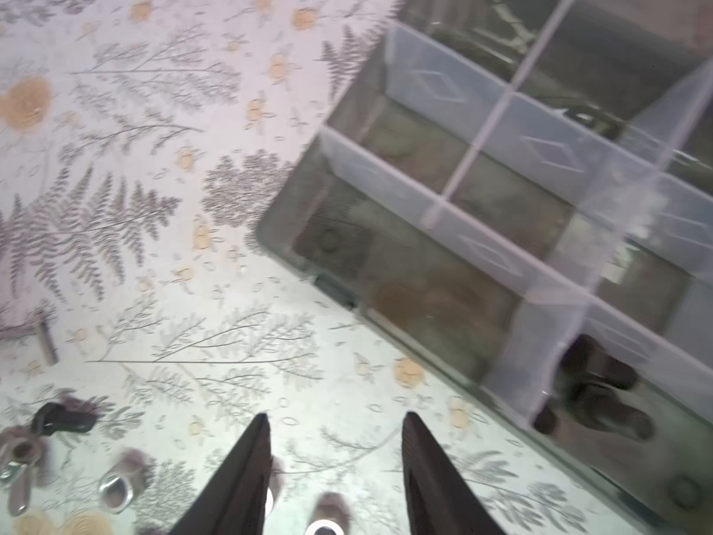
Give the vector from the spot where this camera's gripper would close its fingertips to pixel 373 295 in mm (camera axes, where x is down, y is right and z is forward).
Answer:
(-32, 17, 106)

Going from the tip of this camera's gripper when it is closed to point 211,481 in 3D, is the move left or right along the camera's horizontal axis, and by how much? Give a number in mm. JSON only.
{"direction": "left", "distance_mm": 27}

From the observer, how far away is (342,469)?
0.191 m

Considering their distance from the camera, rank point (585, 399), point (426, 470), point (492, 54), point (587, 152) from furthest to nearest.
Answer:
point (492, 54) → point (585, 399) → point (587, 152) → point (426, 470)

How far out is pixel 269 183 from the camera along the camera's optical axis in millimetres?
216

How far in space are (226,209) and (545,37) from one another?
0.210 meters

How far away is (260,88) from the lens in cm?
22.4

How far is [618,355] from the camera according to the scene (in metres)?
0.185

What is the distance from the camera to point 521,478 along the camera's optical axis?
0.187 metres

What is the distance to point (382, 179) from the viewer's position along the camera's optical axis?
0.543ft

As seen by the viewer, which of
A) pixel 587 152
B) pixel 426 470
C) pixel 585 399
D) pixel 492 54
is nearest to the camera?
pixel 426 470

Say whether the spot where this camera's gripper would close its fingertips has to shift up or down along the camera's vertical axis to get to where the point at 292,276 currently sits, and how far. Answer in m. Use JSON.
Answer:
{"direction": "up", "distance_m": 0.043}

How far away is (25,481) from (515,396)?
30.2 cm

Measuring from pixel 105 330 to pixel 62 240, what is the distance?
77 mm

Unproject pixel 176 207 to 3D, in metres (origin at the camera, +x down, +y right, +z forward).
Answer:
(-0.042, -0.136, 0.215)

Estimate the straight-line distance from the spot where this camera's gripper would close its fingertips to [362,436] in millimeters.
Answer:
110

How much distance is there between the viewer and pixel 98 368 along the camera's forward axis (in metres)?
0.204

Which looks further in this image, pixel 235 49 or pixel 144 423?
pixel 235 49

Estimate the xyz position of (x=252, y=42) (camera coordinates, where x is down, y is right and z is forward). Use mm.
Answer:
(-166, -82, 229)

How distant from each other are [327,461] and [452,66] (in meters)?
0.227

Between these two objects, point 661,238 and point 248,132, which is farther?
point 248,132

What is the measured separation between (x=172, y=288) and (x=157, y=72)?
0.165 metres

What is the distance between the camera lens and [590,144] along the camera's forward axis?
15.3 cm

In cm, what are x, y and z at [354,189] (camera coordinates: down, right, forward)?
(-5.1, -0.2, 21.0)

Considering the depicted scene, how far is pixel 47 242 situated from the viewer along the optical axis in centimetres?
21.6

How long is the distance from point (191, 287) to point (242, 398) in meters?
0.081

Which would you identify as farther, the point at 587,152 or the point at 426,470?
the point at 587,152
